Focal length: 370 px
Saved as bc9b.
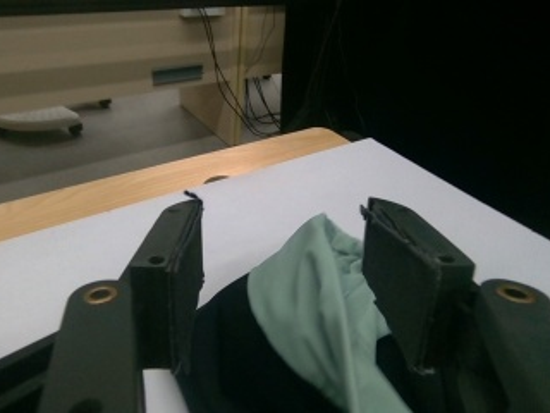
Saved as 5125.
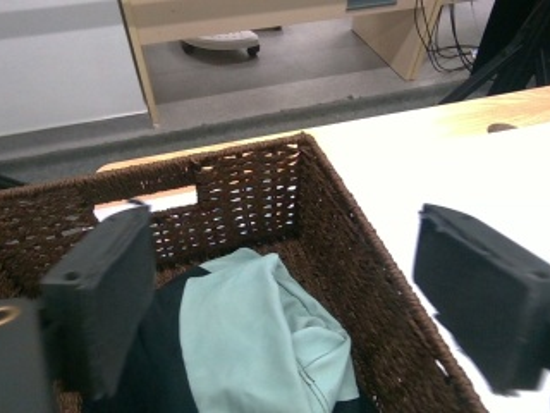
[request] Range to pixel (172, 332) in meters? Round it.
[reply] about 0.2 meters
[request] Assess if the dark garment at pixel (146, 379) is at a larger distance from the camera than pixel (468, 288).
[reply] yes
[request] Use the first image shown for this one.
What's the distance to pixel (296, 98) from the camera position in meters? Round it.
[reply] about 1.5 meters
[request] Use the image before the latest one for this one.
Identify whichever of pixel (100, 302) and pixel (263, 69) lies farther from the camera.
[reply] pixel (263, 69)
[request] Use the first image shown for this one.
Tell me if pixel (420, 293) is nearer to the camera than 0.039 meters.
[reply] no
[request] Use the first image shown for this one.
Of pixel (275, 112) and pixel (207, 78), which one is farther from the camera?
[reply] pixel (275, 112)
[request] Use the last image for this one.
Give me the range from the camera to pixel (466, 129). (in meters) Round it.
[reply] about 0.5 meters
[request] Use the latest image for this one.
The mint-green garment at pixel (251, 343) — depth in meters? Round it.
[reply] about 0.2 meters
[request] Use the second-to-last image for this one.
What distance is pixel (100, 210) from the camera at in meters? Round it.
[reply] about 0.4 meters
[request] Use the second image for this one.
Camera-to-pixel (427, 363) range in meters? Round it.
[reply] about 0.2 meters
